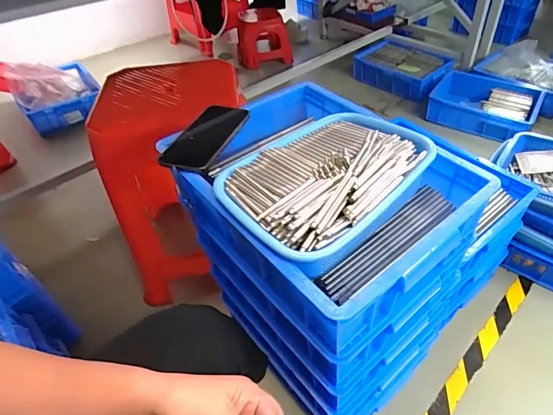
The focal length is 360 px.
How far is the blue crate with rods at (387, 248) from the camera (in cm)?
53.6
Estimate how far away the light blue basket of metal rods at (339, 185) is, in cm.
50.5
